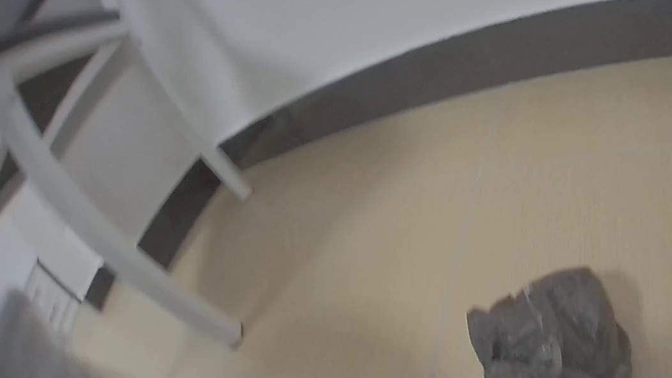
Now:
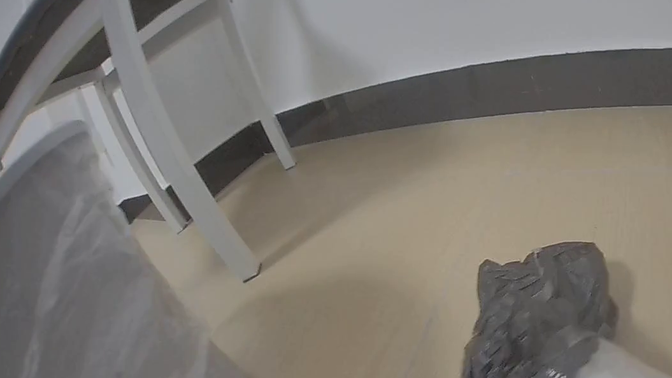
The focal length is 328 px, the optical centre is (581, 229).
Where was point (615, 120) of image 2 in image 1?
[589, 84]
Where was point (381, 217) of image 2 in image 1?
[353, 247]
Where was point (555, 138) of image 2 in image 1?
[526, 117]
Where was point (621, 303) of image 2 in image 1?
[630, 327]
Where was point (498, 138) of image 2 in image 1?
[462, 126]
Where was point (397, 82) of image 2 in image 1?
[341, 80]
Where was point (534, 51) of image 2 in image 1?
[486, 19]
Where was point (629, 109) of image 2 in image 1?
[602, 68]
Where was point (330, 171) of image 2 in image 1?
[291, 195]
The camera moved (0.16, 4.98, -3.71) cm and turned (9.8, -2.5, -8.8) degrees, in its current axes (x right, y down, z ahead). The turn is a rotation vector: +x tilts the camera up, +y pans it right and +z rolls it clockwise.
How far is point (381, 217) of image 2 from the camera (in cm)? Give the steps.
Match in image 1: (353, 247)
Lens distortion: too large to triangulate
Estimated depth ≈ 34.6 cm
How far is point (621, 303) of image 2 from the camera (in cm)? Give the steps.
Match in image 1: (630, 327)
Lens distortion: small
Without the rotation = (630, 327) rotated by (-9.8, 2.5, 8.8) degrees = (627, 401)
Disparity in y = 401 − 303 = 98 px
Pixels from centre = 401 − 229 = 172 px
Depth = (focal length × move down − pixels from centre × move ahead) / disparity = (328 × 4.98 − 172 × (-3.71)) / 98 = (1633.44 − (-638.12)) / 98 = 2271.56 / 98 = 23.2 cm
